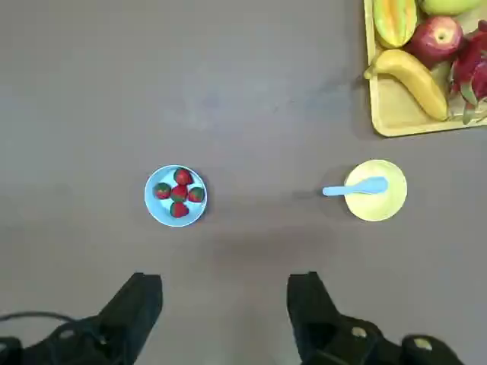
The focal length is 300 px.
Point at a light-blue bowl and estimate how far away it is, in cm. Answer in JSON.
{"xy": [150, 199], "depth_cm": 57.0}
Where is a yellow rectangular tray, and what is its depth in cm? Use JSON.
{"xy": [378, 106], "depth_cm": 55.2}
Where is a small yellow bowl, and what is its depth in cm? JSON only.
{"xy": [384, 206], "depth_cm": 57.9}
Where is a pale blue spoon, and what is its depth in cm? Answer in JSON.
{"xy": [354, 188], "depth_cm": 55.9}
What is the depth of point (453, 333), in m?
0.650
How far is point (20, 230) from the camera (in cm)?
62.2
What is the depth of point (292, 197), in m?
0.608
